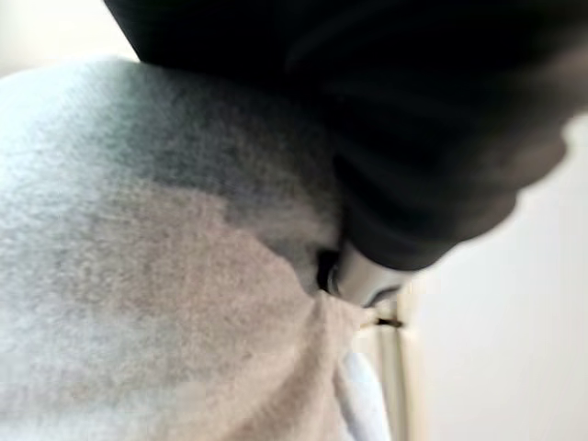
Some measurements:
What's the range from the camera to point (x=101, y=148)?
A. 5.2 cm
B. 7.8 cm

B.

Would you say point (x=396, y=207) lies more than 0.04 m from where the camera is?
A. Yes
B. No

A.

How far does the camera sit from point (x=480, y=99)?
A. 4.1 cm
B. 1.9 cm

A.

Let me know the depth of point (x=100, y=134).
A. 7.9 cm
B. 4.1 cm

A.

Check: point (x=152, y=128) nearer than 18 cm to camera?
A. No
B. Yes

B.

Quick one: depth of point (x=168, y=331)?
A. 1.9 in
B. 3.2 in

B.

